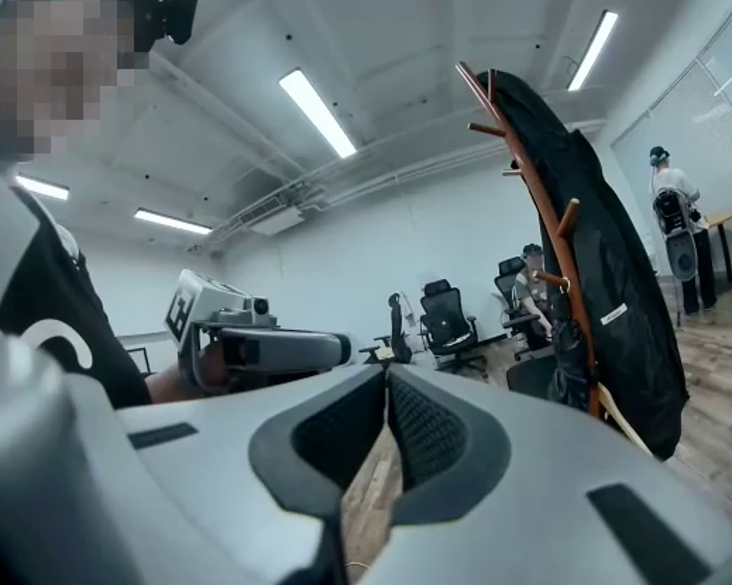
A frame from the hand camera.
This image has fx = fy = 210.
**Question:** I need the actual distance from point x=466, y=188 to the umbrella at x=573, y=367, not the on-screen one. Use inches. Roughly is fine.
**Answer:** About 131 in apart.

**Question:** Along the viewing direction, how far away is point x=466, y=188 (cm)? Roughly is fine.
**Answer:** Close to 288 cm.

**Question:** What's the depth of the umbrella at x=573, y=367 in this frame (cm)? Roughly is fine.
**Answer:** It's roughly 32 cm from the lens.

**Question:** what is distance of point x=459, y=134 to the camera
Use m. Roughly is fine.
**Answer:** It's 2.64 m away.

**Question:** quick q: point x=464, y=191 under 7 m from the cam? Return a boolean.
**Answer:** True

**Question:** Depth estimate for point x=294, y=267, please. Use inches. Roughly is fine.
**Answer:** 158 in, roughly.

